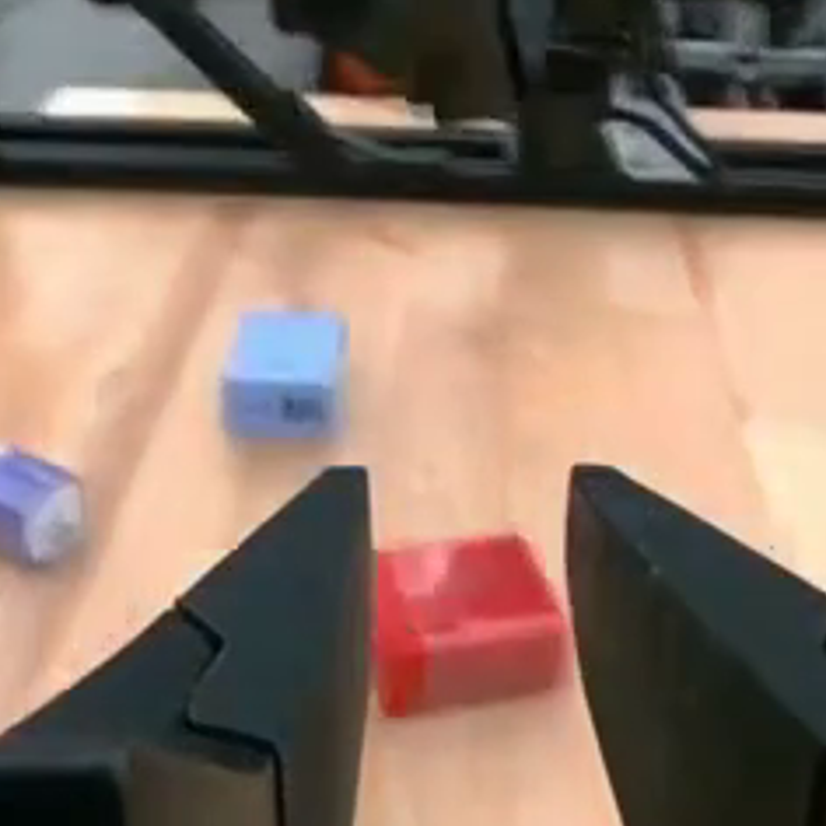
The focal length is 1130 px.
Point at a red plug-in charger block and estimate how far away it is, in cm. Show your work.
Pixel: (470, 628)
Endpoints: (458, 544), (476, 700)
Apparent size = √((476 - 458)² + (700 - 544)²) = 157 px
Real size ≈ 4.7 cm
Depth = focal length · real size / apparent size = 1130 · 4.7 / 157 = 33.8 cm
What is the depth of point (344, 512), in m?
0.092
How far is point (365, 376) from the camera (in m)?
0.492
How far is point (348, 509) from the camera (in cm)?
9.3
